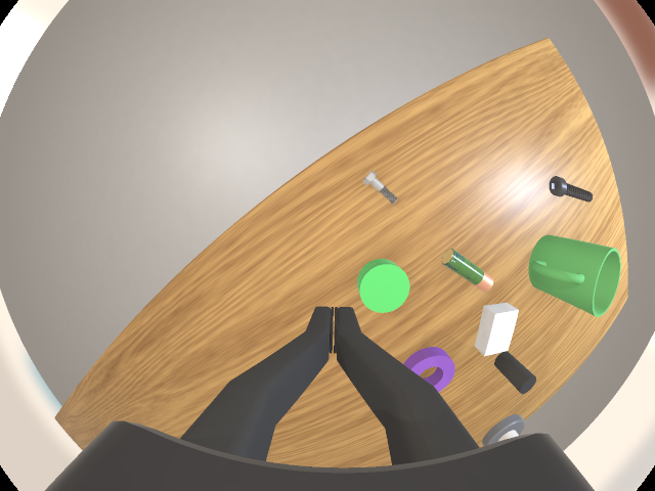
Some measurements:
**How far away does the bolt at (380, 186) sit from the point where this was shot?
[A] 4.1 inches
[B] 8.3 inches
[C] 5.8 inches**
B

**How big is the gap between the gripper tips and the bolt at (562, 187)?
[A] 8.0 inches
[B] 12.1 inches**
B

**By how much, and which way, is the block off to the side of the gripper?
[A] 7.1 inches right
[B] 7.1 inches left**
A

